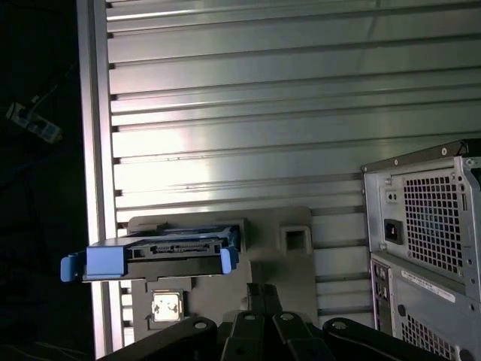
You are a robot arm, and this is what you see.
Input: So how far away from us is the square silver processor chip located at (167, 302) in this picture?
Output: 33.8 cm
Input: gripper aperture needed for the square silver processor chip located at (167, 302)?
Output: 3.4 cm
